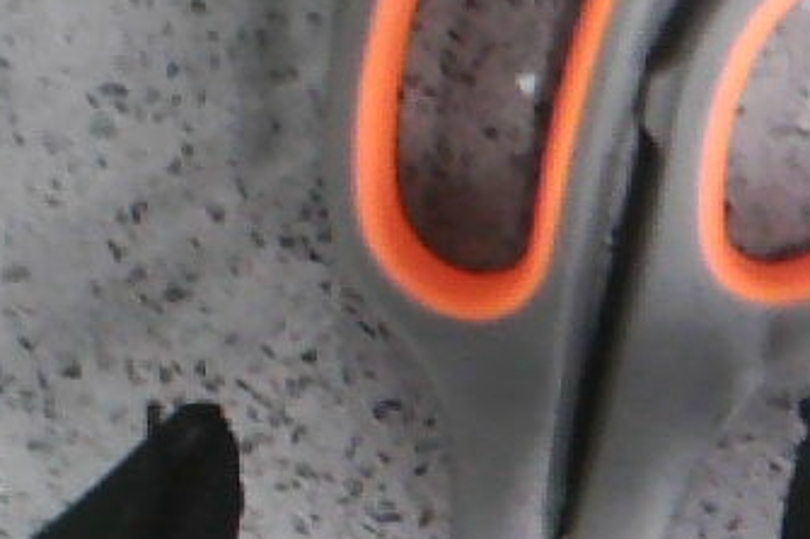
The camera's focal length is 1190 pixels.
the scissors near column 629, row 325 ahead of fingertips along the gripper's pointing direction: 2.6 cm.
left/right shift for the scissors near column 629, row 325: 1.4 cm right.
